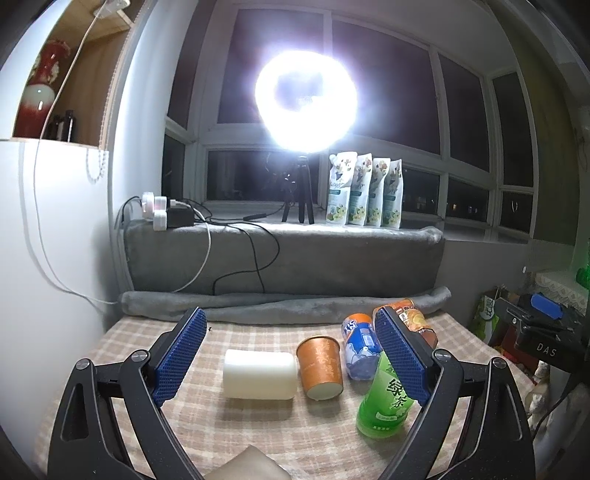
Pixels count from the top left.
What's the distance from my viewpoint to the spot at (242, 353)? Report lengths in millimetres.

278 mm

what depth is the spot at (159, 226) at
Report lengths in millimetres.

431 mm

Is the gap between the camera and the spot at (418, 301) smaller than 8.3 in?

No

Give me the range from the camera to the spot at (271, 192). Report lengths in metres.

1.248 m

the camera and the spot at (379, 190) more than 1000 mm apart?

No

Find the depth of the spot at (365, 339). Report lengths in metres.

0.327 m

